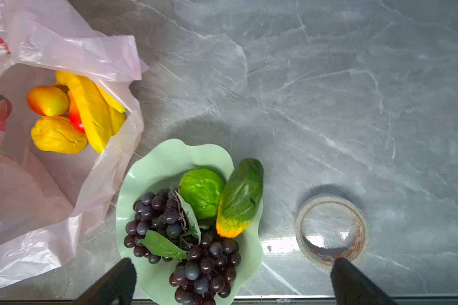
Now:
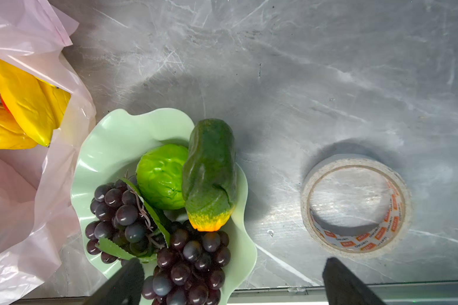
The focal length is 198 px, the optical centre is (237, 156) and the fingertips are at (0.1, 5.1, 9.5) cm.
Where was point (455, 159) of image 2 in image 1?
[396, 206]
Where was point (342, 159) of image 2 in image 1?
[326, 196]
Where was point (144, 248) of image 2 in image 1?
[178, 244]
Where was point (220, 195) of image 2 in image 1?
[251, 206]
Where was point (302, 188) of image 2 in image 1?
[297, 214]
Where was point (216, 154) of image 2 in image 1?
[255, 179]
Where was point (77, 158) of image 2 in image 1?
[126, 168]
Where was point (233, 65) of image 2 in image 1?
[257, 121]
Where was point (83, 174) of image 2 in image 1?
[130, 181]
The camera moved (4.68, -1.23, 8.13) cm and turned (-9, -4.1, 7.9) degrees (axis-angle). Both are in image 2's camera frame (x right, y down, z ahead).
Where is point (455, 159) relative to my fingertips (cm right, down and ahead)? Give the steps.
In image 1: (396, 206)
Lens distortion: small
Corrected for the turn = (396, 206) rotated by (9, 4.1, -7.9) degrees = (421, 152)
Shift in x = 421 − 455 = -34 px
Pixels from centre = 421 − 237 = 184 px
Depth = (focal length × move right − pixels from centre × move ahead) / shift = (198 × 4.68 − 184 × 8.13) / (-34) = (926.64 − 1495.92) / (-34) = -569.28 / (-34) = 16.7 cm
Right of the camera = (x − centre x) × depth / focal length = (455 − 237) × 16.7 / 198 = 18.4 cm
Down from the camera = (y − centre y) × depth / focal length = (159 − 156) × 16.7 / 198 = 0.3 cm
From the fingertips = (right, down, depth) − fingertips = (18.4, 0.3, 16.7) − (0.1, 5.1, 9.5) = (18.3, -4.8, 7.2) cm
Between the fingers? no
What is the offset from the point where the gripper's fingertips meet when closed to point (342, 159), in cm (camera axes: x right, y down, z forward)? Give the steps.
In image 1: (326, 196)
Lens distortion: small
Corrected for the turn = (326, 196) rotated by (9, 4.1, -7.9) degrees = (345, 152)
Shift in y = 152 − 159 = -7 px, too small to triangulate
Depth by eye ≈ 18.0 cm
Right of the camera = (x − centre x) × depth / focal length = (342 − 237) × 18.0 / 198 = 9.5 cm
Down from the camera = (y − centre y) × depth / focal length = (159 − 156) × 18.0 / 198 = 0.3 cm
From the fingertips = (right, down, depth) − fingertips = (9.5, 0.3, 18.0) − (0.1, 5.1, 9.5) = (9.4, -4.8, 8.5) cm
Between the fingers? no
